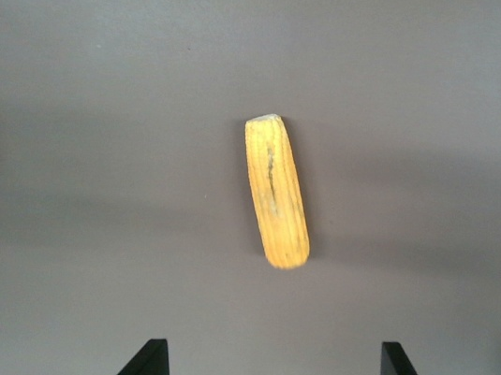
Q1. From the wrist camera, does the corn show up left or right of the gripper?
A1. left

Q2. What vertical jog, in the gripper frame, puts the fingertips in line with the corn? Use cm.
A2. 8.6 up

